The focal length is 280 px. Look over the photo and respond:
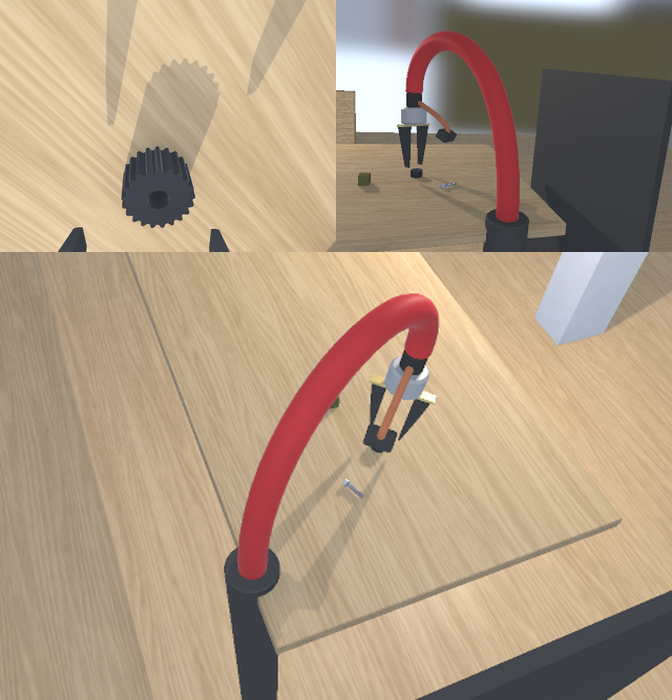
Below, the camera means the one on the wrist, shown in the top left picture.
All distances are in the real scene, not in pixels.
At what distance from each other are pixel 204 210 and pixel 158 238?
30mm

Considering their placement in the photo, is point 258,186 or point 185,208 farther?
point 258,186

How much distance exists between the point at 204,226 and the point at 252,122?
0.07m

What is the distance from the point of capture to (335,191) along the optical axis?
0.508 ft

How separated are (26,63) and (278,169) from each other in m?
0.13

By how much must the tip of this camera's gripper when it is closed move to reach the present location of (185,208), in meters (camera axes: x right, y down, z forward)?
(0.016, -0.011, 0.004)

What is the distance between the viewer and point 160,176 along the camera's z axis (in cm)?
11.8

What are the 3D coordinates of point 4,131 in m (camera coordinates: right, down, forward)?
(-0.071, 0.002, 0.124)

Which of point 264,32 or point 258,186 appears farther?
point 258,186

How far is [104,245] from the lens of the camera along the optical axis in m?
0.16

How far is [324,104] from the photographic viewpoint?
0.13 meters

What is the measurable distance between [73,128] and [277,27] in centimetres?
9.6

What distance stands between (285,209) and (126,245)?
0.09 meters

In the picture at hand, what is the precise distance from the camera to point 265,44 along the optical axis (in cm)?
11.8

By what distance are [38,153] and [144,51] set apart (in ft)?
0.22

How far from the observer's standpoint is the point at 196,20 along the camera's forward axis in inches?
4.41

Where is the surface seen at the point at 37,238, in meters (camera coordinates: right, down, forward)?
(-0.069, 0.059, 0.150)

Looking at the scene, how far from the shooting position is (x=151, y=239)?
158 mm

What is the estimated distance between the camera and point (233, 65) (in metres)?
0.12

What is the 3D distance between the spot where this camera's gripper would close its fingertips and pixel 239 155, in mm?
58

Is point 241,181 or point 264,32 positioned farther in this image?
point 241,181

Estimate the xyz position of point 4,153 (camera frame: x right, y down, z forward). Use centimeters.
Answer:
(-7.3, 1.3, 12.8)

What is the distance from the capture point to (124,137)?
130 mm
